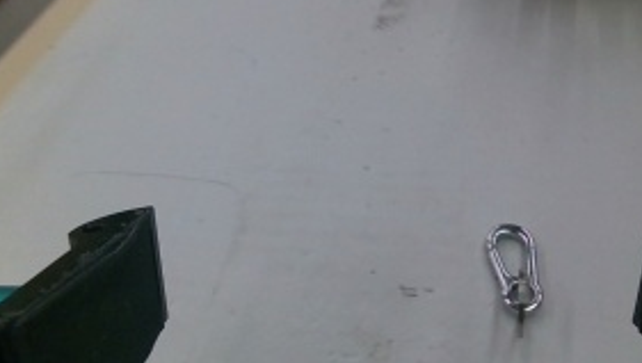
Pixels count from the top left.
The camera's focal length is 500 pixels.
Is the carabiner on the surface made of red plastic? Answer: No, it's shiny silver metal.
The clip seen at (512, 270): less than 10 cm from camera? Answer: no
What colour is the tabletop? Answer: Off-white or light grey.
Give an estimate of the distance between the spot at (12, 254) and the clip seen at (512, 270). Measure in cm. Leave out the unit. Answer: 29.0
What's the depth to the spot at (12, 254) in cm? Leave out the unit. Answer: 30.8
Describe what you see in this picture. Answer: A metal carabiner lies on a pale, scuffed surface, toward the right side. A dark gripper finger reaches in from the lower left, and a bit of another dark part shows at the right edge. The surface is otherwise mostly bare, with a few smudges and a thin curved line.
